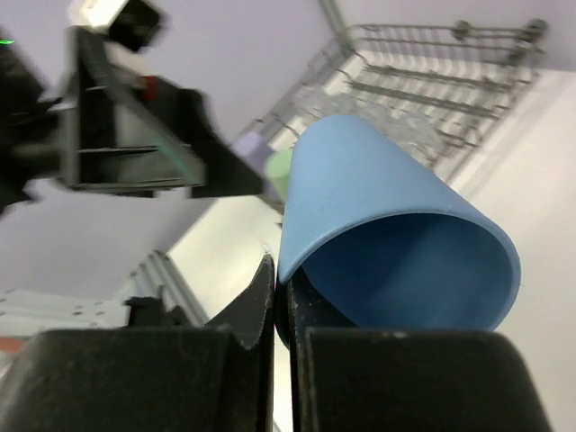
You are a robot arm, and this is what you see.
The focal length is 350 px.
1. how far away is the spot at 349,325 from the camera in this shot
About 81 mm.
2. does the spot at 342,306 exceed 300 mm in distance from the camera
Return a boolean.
False
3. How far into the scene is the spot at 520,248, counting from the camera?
About 444 mm.
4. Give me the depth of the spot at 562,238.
About 425 mm.
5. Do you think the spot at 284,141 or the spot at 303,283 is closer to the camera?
The spot at 303,283.
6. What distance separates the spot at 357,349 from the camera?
About 33 mm.
